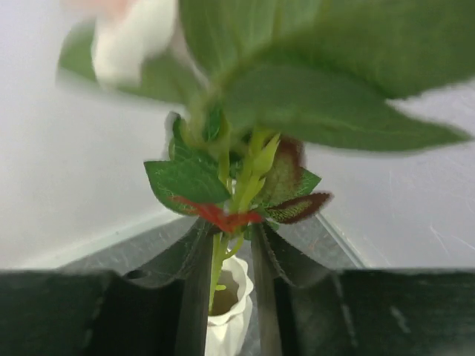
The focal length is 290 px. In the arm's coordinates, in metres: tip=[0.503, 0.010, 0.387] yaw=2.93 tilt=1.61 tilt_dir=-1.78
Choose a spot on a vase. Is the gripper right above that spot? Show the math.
Vase: at (230, 315)
Where the gripper would land: (232, 219)
Offset right in the picture ≈ -0.001 m
Offset up in the picture ≈ -0.001 m
Picture right, in the arm's axes = (cos(yaw), sin(yaw)) = (cos(2.93), sin(2.93)) = (-0.978, 0.210)
Picture up, in the arm's axes = (-sin(yaw), cos(yaw)) = (-0.210, -0.978)
Move = offset right · picture right + offset up · picture up = -0.001 · (-0.978, 0.210) + (-0.001) · (-0.210, -0.978) = (0.001, 0.001) m
Goal = tip + move = (0.503, 0.010) + (0.001, 0.001) = (0.504, 0.011) m
Distance to move = √(0.001² + 0.001²) = 0.001 m
Lined up (within 0.02 m)? 0.001 < 0.02, so yes
